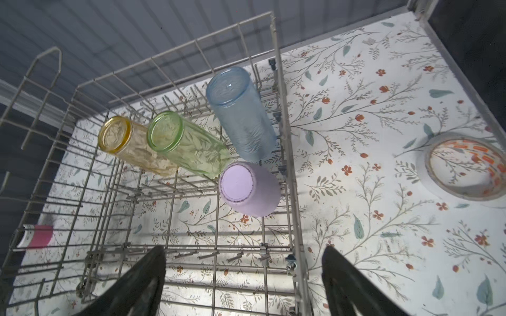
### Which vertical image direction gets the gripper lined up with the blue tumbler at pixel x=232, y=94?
Up

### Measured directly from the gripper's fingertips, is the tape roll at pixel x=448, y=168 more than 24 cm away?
Yes

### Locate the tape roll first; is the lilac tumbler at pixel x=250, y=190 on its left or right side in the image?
Left

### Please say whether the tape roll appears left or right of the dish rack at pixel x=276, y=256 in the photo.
Right

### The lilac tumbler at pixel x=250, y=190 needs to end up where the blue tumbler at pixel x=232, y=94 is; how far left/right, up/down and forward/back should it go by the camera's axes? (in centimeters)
2.2 cm to the left / 11.2 cm up / 1.6 cm forward

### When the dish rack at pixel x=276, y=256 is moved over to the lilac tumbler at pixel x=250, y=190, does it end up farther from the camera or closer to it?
Closer

